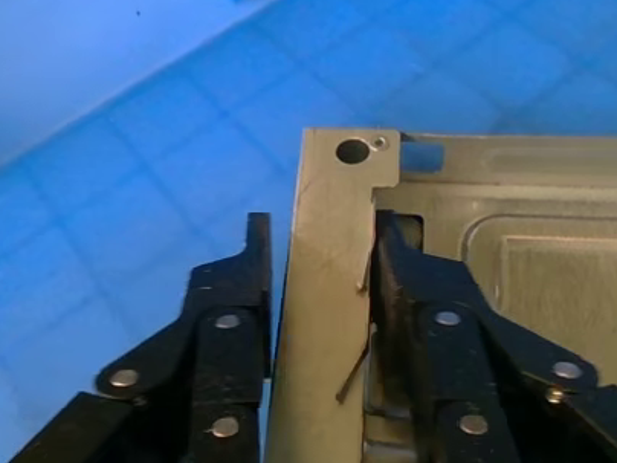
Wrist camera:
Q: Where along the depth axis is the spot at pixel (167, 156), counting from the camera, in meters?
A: It's about 0.269 meters away.
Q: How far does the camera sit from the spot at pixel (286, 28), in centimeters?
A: About 30.5 centimeters from the camera.
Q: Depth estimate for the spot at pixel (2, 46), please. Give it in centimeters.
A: It's about 24.4 centimeters away.
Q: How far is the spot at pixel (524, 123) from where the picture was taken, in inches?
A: The depth is 10.2 inches.
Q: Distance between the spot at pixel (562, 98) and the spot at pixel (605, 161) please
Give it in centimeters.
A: About 5.7 centimeters.
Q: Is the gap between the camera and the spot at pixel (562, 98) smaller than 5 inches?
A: No
